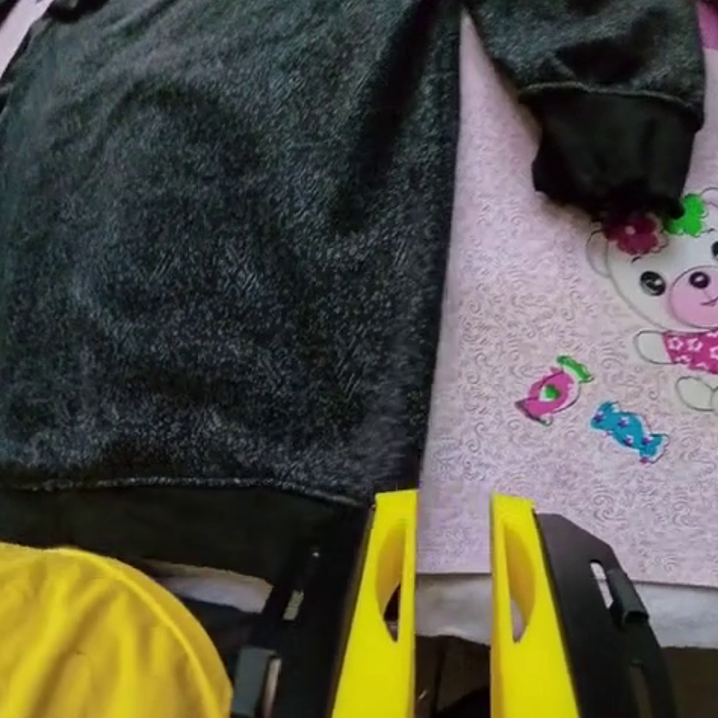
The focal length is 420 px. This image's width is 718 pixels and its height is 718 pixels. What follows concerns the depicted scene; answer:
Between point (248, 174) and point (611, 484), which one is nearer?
point (611, 484)

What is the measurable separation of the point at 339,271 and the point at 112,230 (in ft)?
0.663

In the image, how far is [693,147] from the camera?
199mm

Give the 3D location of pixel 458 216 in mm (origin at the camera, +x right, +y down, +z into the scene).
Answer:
(56, -88, 254)

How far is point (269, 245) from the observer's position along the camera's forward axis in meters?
0.279

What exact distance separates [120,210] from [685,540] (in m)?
0.471

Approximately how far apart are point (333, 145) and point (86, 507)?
337 millimetres

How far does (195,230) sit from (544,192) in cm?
22.5

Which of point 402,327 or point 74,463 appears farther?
point 74,463

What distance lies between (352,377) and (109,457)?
20.9 centimetres

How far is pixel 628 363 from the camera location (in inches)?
8.53

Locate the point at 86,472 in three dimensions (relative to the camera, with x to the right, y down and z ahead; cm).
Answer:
(-23.2, 7.6, 31.9)

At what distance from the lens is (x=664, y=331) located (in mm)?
211

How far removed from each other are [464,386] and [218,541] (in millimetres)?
206

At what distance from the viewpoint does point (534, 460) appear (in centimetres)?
23.0

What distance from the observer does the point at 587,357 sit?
22.4 centimetres

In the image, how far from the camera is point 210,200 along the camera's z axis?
0.294 metres

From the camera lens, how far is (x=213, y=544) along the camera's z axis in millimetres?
288

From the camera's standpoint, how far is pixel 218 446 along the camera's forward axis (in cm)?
28.2

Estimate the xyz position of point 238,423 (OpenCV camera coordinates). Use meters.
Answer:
(-0.081, 0.039, 0.280)
